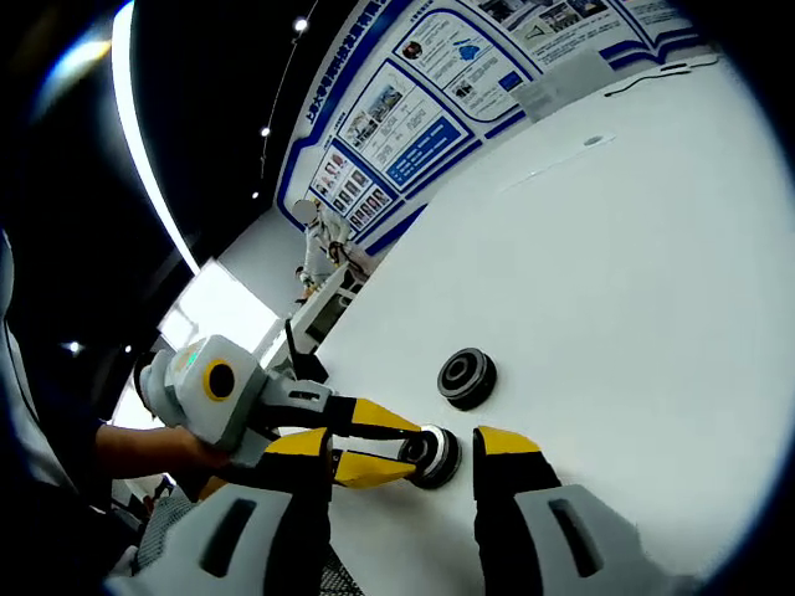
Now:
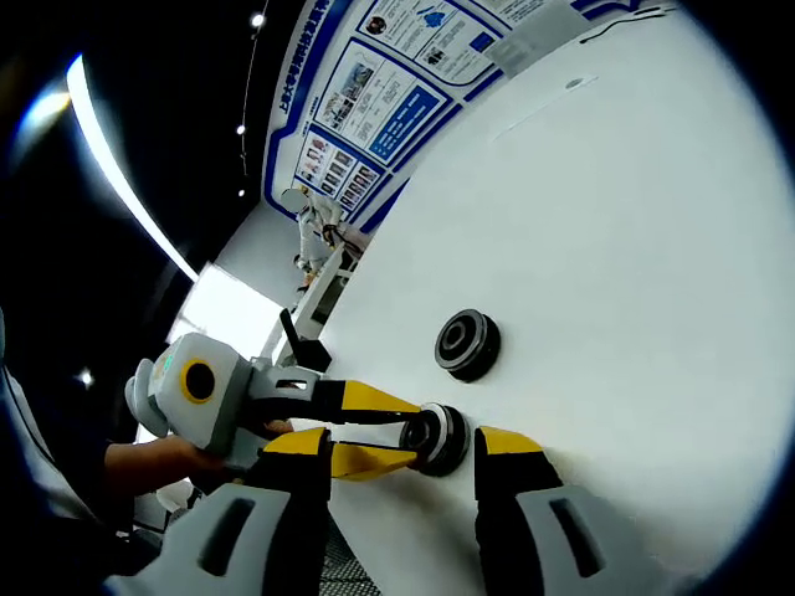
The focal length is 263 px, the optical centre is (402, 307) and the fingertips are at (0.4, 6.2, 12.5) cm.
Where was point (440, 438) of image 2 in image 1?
[437, 455]
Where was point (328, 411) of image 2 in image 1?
[337, 424]
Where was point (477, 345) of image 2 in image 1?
[476, 380]
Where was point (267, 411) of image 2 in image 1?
[278, 417]
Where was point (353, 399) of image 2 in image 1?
[362, 414]
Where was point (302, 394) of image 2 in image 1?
[314, 406]
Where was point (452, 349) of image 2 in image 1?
[454, 381]
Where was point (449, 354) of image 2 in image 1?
[450, 384]
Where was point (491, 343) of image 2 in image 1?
[488, 379]
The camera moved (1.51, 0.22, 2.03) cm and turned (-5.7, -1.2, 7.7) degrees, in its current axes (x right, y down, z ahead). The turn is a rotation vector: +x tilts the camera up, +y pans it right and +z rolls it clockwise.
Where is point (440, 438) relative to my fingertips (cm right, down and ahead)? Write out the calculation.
Same point in image 1: (437, 455)
Lens distortion: too large to triangulate
Estimated depth ≈ 12.2 cm
Right of the camera ≈ 2.0 cm
Down from the camera ≈ 6.8 cm
Offset = (right, down, depth) - fingertips = (2.0, 6.8, 12.2) - (0.4, 6.2, 12.5) = (1.6, 0.6, -0.3) cm
Would the fingertips close on that exact spot? yes
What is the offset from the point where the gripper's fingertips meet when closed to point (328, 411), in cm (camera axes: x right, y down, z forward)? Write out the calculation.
Same point in image 1: (337, 424)
Lens distortion: small
With the camera's turn undone = (337, 424) rotated by (5.7, 1.2, -7.7) degrees = (359, 400)
Parallax in x = 359 - 328 = 31 px
Pixels from centre = 359 - 402 = -43 px
Depth = (focal length * move right - pixels from centre * move ahead) / parallax = (263 * 1.51 - (-43) * 2.03) / 31 = (397.13 - (-87.29)) / 31 = 484.42 / 31 = 15.6 cm
Right of the camera ≈ -4.8 cm
Down from the camera ≈ 6.8 cm
Offset = (right, down, depth) - fingertips = (-4.8, 6.8, 15.6) - (0.4, 6.2, 12.5) = (-5.2, 0.6, 3.1) cm
Would the fingertips close on that exact spot? no
